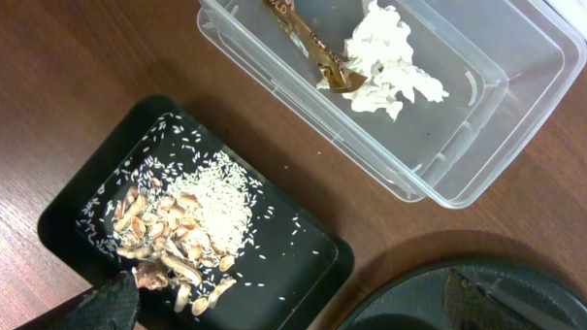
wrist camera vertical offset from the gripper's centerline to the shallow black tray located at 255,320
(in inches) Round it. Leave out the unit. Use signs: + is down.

9

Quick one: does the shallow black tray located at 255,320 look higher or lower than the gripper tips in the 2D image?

lower

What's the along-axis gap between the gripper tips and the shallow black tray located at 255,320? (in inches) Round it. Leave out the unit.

7

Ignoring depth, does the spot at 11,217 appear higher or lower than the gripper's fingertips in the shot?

higher

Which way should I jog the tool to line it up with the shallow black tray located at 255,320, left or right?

left

